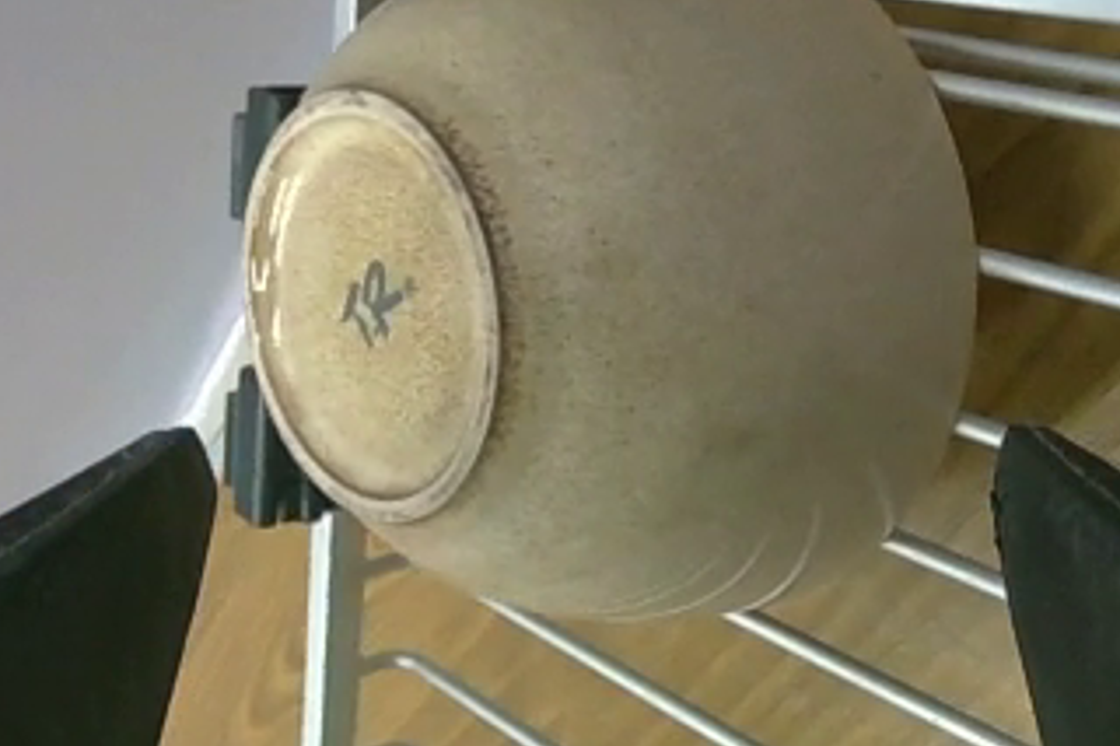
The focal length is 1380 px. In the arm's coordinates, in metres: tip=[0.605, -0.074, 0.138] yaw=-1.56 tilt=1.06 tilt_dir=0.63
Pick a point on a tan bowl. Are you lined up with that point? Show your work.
Tan bowl: pixel (617, 260)
Going straight down, the gripper lands at: (857, 410)
Error right in the picture ≈ -0.013 m
Error up in the picture ≈ 0.020 m
Picture right, in the arm's axes = (cos(yaw), sin(yaw)) = (cos(-1.56), sin(-1.56)) = (0.011, -1.000)
Picture up, in the arm's axes = (-sin(yaw), cos(yaw)) = (1.000, 0.011)
Move = error right * picture right + error up * picture up = -0.013 * (0.011, -1.000) + 0.020 * (1.000, 0.011) = (0.020, 0.013) m
Goal = tip + move = (0.605, -0.074) + (0.020, 0.013) = (0.625, -0.061) m
Length of the move = sqrt(0.020^2 + 0.013^2) = 0.024 m
Lined up (within 0.02 m)? 0.024 >= 0.02, so no
